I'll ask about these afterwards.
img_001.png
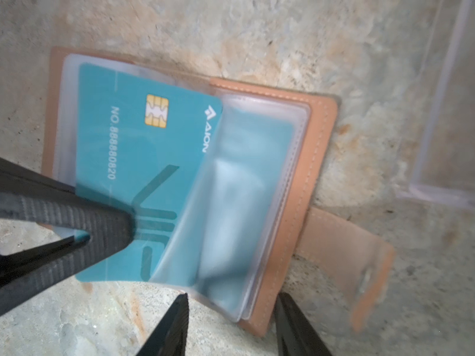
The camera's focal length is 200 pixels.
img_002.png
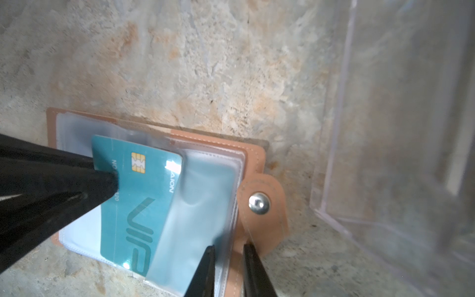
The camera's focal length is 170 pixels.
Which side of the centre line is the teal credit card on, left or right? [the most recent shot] Left
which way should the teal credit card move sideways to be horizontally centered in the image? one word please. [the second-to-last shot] Right
